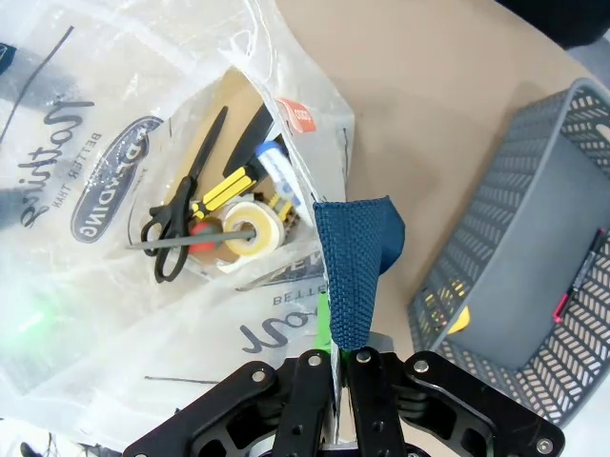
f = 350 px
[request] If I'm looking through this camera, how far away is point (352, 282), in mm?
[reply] about 105 mm
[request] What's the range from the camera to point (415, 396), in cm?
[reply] about 9.3 cm
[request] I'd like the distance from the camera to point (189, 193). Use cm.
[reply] about 35.0 cm
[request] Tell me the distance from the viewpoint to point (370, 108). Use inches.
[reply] about 13.3 in
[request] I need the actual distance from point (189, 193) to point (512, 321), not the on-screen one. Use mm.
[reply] about 403 mm
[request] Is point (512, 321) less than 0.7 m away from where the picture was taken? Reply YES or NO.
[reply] YES
